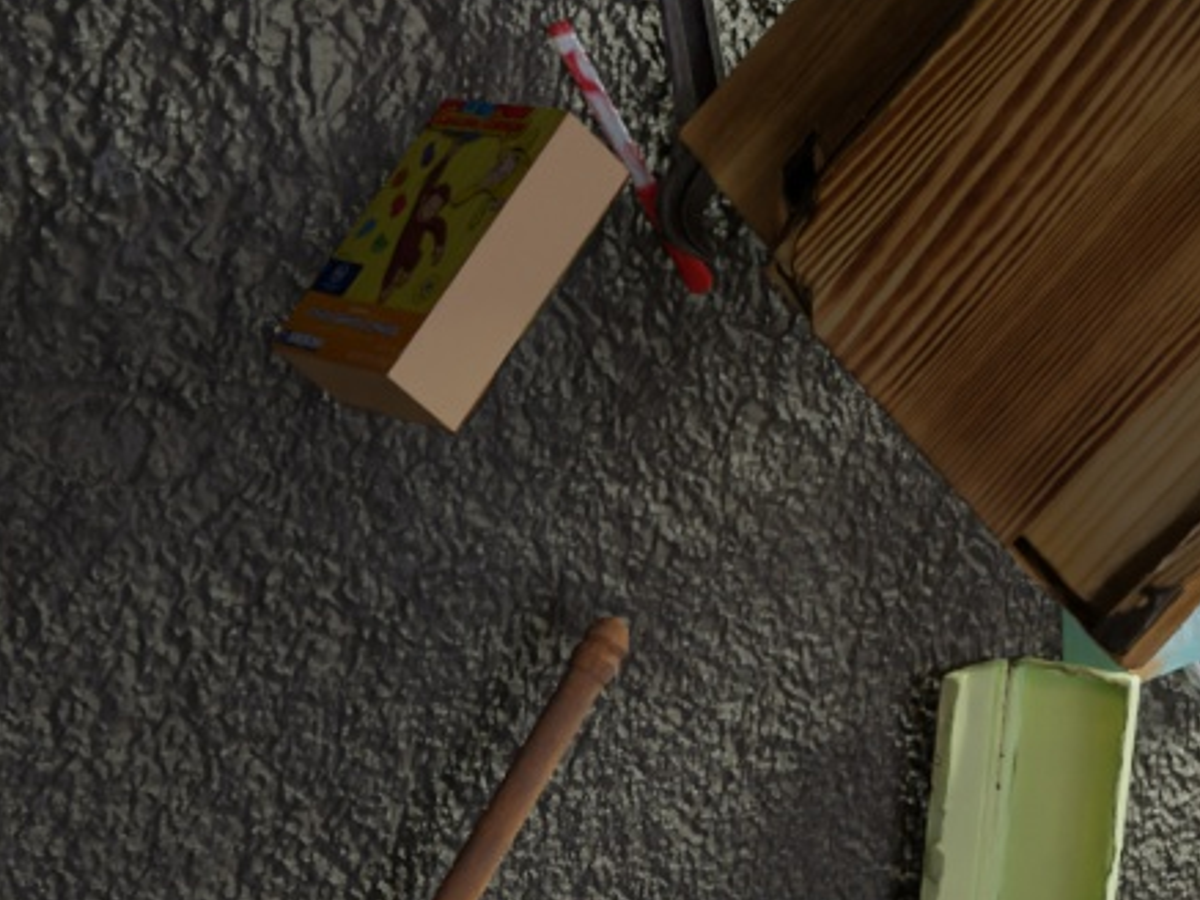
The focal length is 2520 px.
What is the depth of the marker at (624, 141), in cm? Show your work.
Edges: (553, 24), (707, 293)
True size across the line of sight ≈ 13.5 cm
Size in the image = √((707 - 553)² + (293 - 24)²) = 310 px
Distance from the camera = focal length · true size / size in the image = 2520 · 13.5 / 310 = 109.7 cm
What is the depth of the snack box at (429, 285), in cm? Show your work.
Edges: (553, 107), (350, 405)
True size across the line of sight ≈ 14.3 cm
Size in the image = √((553 - 350)² + (405 - 107)²) = 361 px
Distance from the camera = focal length · true size / size in the image = 2520 · 14.3 / 361 = 99.8 cm
